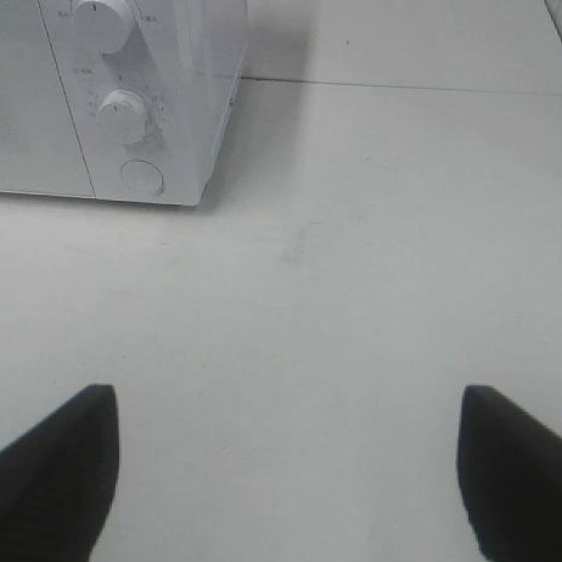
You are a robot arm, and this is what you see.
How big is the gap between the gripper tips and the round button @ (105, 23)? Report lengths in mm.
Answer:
360 mm
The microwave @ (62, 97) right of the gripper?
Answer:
no
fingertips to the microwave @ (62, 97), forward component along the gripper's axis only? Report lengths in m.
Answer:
0.383 m
